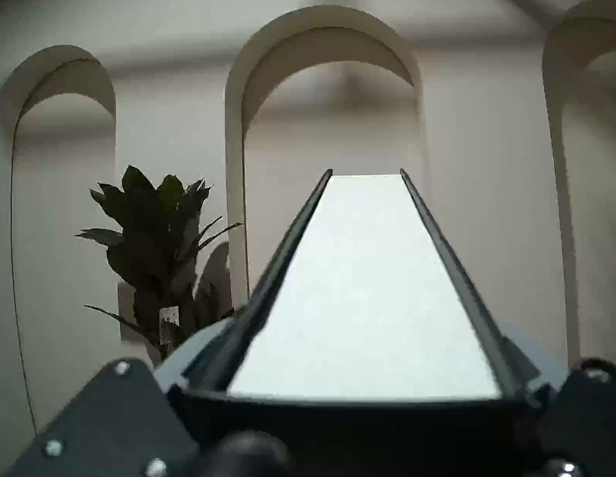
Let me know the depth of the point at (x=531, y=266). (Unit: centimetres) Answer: Approximately 131.4 centimetres
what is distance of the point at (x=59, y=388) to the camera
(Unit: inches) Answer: Approximately 74.8 inches
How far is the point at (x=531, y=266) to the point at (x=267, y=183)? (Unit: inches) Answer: Approximately 45.2 inches
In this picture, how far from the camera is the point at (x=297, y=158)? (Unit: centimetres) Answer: Approximately 164.8 centimetres
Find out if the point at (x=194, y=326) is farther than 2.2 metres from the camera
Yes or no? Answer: No
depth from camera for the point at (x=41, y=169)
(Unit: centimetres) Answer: Approximately 187.3 centimetres
